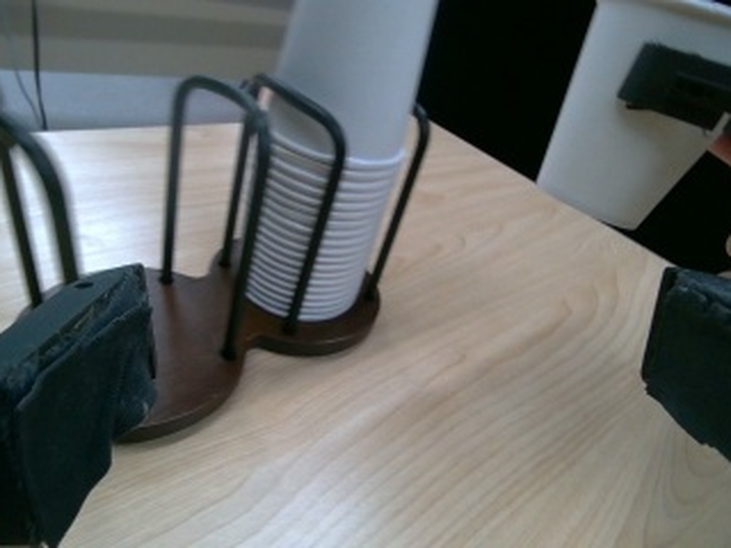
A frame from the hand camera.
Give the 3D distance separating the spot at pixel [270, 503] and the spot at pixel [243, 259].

10.2 cm

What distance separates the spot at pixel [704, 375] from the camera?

7.9 cm

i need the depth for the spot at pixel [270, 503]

20.2 cm

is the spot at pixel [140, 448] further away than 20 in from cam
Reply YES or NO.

NO

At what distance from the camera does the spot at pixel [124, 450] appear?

20.1 cm

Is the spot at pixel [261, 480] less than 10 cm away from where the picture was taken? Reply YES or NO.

NO

